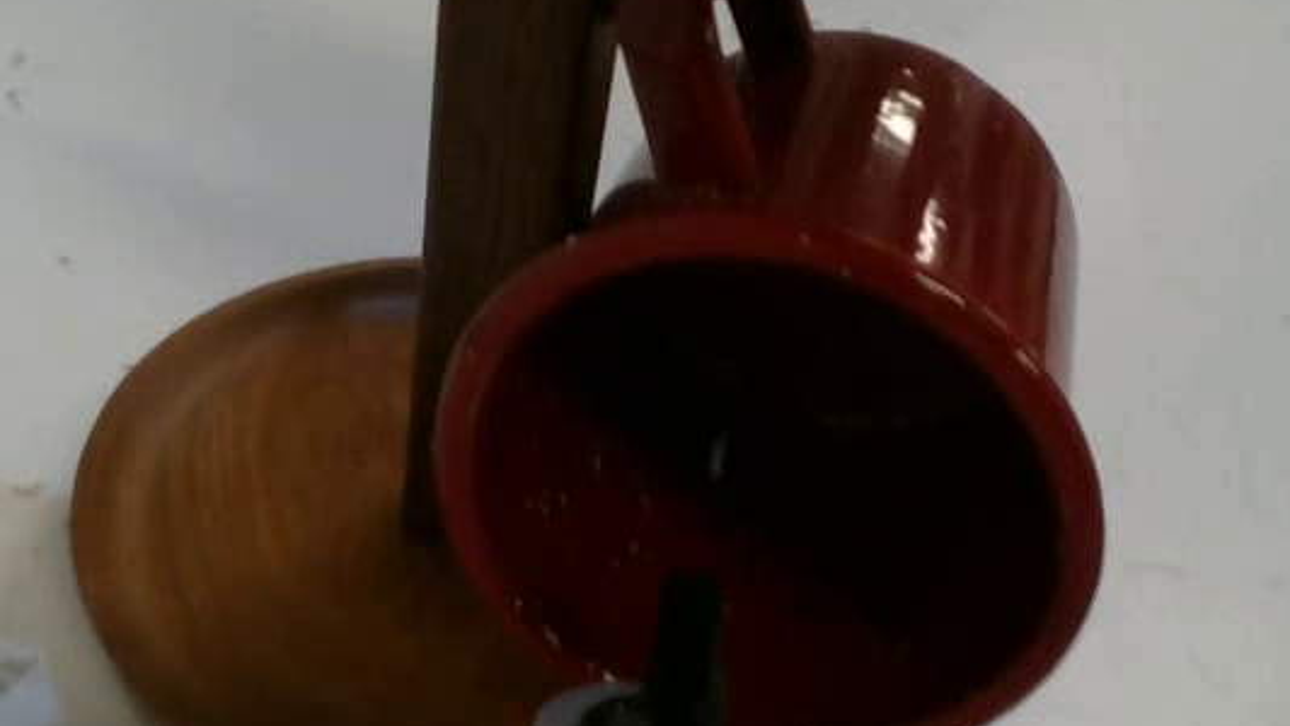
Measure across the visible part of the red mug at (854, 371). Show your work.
True span ≈ 8.0 cm
Edges: (560, 248), (1094, 472)
Span in the image = sqrt((1094 - 560)^2 + (472 - 248)^2) = 579 px
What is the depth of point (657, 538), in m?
0.264
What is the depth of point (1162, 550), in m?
0.356
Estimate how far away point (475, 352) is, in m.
0.215
